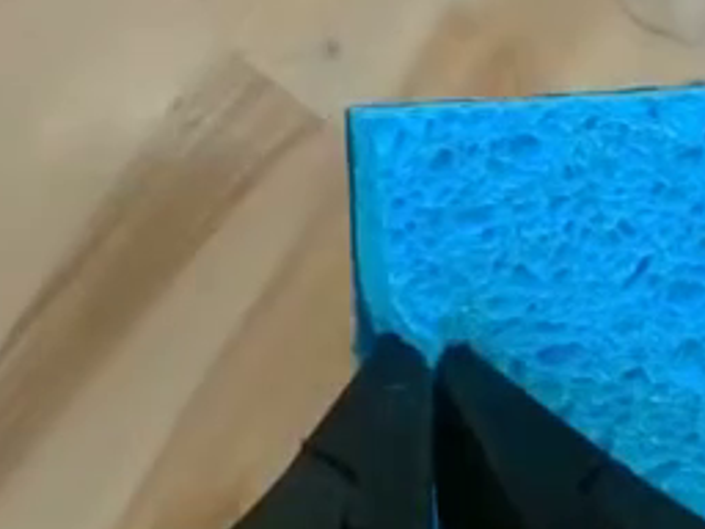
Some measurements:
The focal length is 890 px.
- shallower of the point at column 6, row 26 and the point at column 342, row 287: The point at column 6, row 26
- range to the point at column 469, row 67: 25.5cm
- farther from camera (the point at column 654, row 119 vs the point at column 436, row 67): The point at column 436, row 67
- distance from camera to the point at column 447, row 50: 25.2cm
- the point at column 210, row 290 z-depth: 23.1cm
